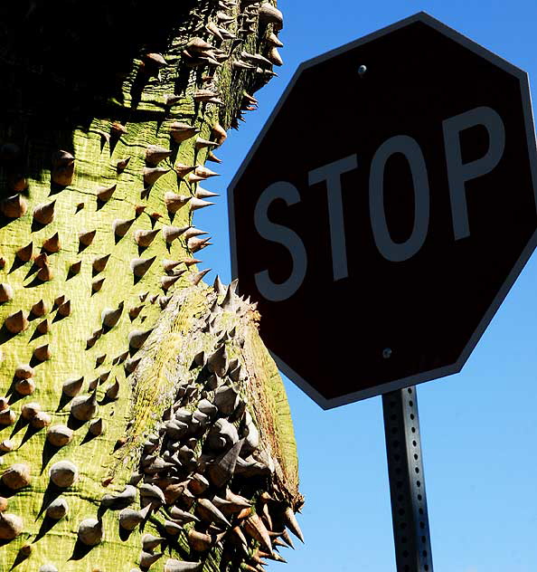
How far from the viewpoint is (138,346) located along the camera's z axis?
134cm

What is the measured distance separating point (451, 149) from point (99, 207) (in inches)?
35.6

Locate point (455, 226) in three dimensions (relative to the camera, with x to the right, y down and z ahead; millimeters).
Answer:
(403, -128, 1939)

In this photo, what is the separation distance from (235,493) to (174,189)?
51 cm

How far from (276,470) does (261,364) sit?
175 mm

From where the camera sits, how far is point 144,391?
1313 mm

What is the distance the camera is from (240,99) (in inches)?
69.0

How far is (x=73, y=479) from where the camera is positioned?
123 centimetres

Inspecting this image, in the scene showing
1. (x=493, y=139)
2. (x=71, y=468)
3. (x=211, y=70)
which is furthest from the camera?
(x=493, y=139)

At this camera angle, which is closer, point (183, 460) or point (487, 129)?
point (183, 460)

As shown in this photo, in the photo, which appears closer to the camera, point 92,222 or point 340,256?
point 92,222

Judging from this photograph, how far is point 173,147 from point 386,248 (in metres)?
0.69

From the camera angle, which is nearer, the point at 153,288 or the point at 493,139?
the point at 153,288

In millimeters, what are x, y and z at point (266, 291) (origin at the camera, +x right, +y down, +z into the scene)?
(-6, 15, 2236)

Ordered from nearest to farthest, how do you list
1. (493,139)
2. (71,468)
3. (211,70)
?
(71,468) → (211,70) → (493,139)

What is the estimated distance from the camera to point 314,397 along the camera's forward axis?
2.04m

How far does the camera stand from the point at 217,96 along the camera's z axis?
5.28 ft

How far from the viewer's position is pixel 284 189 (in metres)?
2.27

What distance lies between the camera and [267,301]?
7.30ft

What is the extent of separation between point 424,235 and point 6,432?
1.07m

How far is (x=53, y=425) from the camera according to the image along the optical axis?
1.26 metres

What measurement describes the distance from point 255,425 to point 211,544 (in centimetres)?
18

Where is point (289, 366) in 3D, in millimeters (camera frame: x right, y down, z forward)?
(51, 191, 2148)
